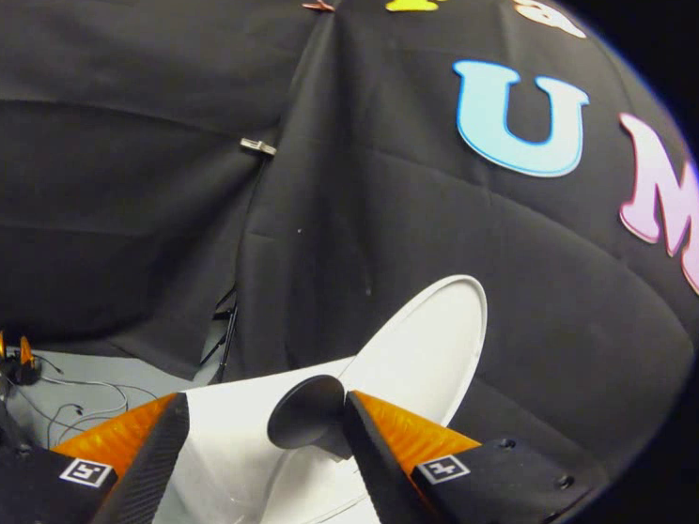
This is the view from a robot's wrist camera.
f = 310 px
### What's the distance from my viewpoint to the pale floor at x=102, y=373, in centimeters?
85.0 cm

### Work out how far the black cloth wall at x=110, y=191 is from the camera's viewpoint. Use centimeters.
64.1 cm

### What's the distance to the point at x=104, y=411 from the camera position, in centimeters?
68.1 cm

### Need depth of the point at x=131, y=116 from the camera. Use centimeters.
56.5 cm

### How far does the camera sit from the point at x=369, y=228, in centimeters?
80.0 cm

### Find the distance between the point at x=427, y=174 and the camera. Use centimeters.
69.4 cm

